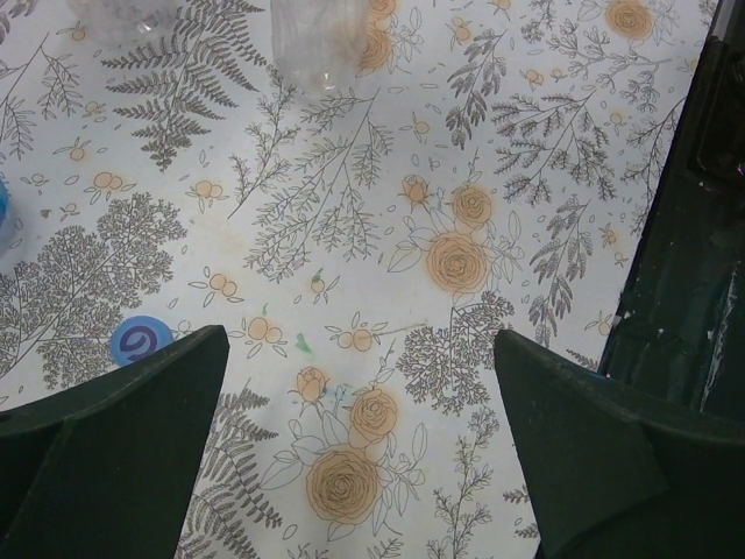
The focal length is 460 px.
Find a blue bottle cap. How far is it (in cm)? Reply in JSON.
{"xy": [137, 337], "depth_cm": 24.6}
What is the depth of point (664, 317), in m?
0.299
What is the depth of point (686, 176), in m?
0.330
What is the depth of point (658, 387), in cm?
28.7
